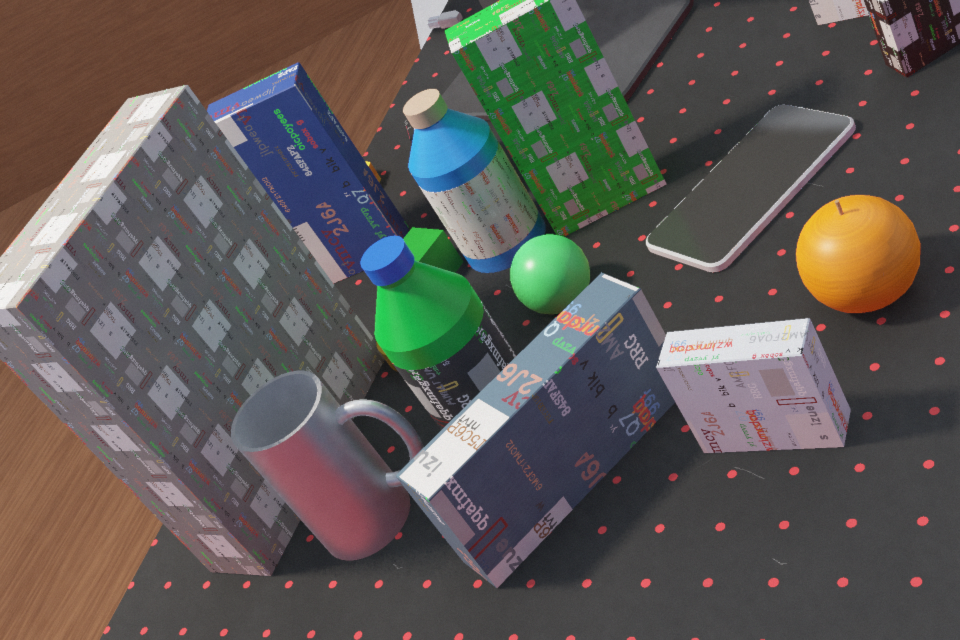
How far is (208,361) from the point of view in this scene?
2.814 feet

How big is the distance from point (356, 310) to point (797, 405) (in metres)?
0.447

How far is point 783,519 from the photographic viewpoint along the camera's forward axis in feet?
2.390

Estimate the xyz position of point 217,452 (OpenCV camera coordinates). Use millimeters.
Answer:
(-171, 86, 859)

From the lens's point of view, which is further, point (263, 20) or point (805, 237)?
point (263, 20)

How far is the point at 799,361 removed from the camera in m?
0.703

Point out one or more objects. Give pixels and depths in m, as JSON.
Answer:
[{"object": "bottle", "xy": [470, 183], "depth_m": 0.970}, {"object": "plug", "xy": [445, 20], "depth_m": 1.366}]

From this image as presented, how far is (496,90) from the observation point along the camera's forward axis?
932 millimetres

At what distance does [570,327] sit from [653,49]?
1.400 feet

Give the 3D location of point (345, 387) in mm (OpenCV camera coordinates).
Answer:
(-99, 50, 969)

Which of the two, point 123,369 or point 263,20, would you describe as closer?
point 123,369

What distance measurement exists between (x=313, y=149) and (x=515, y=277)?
0.711 feet

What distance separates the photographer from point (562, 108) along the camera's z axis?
0.948 metres

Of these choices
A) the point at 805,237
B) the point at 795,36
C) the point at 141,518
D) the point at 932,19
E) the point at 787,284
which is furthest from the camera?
the point at 141,518

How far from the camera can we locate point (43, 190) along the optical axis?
3.801m

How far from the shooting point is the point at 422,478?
0.754 metres

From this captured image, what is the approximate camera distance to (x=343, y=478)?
2.712ft

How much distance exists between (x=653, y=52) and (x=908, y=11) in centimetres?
25.4
